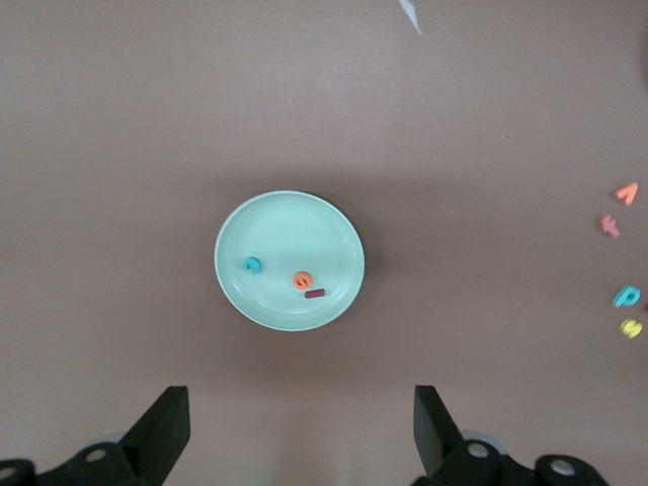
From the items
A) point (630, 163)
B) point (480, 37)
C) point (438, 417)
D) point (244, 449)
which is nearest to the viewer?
point (438, 417)

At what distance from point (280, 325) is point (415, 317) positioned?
192 millimetres

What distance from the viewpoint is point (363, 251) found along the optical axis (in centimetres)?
53.4

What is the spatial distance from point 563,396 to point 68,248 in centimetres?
76.0

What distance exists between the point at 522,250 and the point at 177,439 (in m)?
0.506

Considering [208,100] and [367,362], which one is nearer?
[208,100]

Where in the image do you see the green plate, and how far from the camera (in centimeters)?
[288,219], 51.9 centimeters

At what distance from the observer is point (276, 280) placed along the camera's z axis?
1.785ft

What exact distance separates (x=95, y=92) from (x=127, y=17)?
9.7cm

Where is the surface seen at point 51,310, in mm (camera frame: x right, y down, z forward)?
(-406, 92, 571)

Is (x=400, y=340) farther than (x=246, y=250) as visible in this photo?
Yes

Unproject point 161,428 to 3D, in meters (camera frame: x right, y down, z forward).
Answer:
(-0.054, 0.059, 0.126)

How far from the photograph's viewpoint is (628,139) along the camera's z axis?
482 millimetres

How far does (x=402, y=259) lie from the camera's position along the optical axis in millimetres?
537

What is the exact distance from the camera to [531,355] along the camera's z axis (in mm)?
577

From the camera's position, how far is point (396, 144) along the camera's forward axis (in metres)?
0.491

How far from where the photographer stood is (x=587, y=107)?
0.472m

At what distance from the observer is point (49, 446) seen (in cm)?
65.0
